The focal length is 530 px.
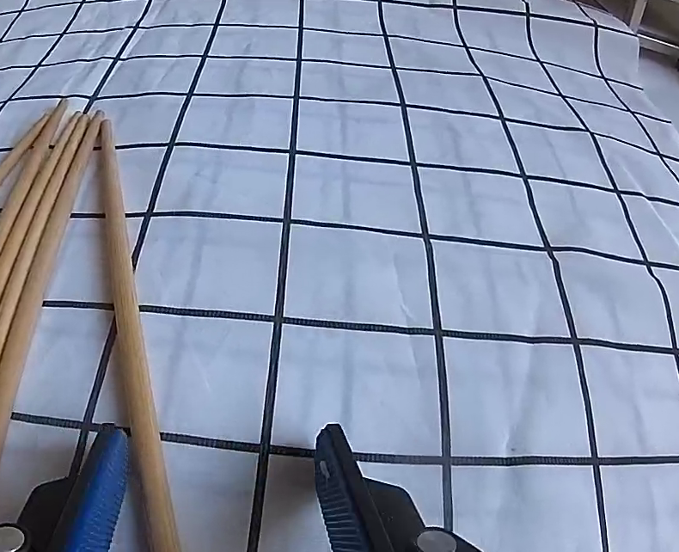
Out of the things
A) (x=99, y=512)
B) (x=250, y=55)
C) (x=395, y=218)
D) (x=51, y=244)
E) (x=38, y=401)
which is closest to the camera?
(x=99, y=512)

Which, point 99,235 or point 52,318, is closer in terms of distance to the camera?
point 52,318

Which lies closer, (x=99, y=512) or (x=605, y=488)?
(x=99, y=512)

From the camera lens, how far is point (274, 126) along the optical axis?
0.692 feet

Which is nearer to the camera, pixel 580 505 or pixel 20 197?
pixel 580 505

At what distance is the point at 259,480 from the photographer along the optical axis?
121mm

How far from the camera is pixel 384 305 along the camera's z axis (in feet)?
0.522

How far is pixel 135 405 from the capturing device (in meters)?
0.126

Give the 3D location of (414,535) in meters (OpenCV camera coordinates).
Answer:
(0.014, 0.042, 0.079)

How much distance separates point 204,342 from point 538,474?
10.0 cm

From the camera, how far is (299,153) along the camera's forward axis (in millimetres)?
201

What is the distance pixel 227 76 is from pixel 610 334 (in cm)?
19.6

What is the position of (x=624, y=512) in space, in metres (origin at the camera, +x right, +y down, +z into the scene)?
(0.085, 0.063, 0.125)

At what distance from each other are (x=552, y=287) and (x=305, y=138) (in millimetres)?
110

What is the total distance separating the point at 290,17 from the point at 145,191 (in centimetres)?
16.5

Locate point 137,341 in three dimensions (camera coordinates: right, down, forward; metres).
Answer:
(-0.056, 0.018, 0.138)

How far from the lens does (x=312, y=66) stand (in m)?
0.247

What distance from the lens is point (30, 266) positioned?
0.488 feet

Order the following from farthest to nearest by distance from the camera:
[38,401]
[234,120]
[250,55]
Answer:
[250,55], [234,120], [38,401]

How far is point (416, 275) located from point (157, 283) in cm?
8.1

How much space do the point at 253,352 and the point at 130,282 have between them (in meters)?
0.045

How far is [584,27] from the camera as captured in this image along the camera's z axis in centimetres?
28.9

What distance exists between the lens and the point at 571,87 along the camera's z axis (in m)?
0.271
